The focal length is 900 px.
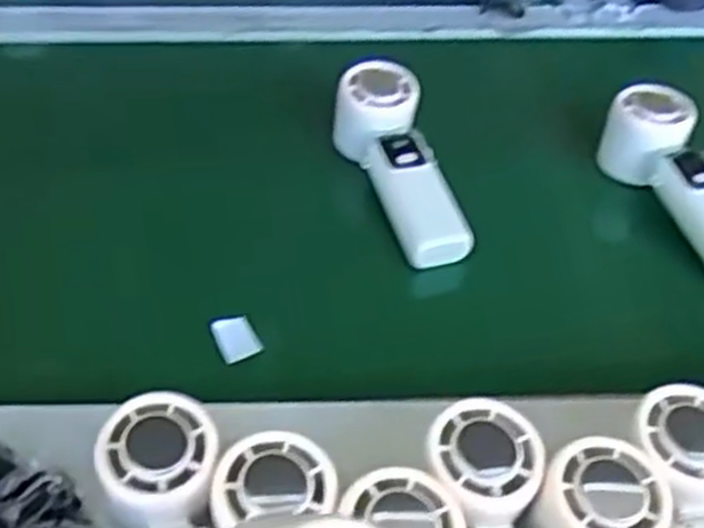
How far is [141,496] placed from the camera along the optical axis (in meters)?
0.392

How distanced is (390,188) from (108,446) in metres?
0.288

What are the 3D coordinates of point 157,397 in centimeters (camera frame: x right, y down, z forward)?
(-9.2, 6.3, 42.0)

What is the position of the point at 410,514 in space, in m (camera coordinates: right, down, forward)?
(0.025, 0.109, 0.391)

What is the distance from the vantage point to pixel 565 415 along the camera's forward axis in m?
0.495

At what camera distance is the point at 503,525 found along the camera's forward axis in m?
0.422

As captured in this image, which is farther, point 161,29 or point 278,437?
point 161,29

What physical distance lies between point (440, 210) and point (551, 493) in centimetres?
24.1

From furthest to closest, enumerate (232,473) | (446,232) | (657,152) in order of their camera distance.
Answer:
(657,152) > (446,232) > (232,473)

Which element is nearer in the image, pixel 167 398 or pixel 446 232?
pixel 167 398

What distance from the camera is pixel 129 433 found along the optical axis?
0.406m

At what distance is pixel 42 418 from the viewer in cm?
47.1

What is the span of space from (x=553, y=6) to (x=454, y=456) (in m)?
0.559

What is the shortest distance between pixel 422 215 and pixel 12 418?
0.287m

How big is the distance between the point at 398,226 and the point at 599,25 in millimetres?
368

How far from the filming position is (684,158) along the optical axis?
64.2 cm

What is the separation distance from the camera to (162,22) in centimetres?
81.3

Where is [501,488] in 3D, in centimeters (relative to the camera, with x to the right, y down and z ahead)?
(6.8, 10.2, 41.2)

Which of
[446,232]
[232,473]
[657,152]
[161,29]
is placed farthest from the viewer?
[161,29]

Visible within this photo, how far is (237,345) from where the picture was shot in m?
0.533

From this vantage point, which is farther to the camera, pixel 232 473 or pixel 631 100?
pixel 631 100

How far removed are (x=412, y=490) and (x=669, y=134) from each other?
1.248ft

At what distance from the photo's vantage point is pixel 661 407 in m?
0.447
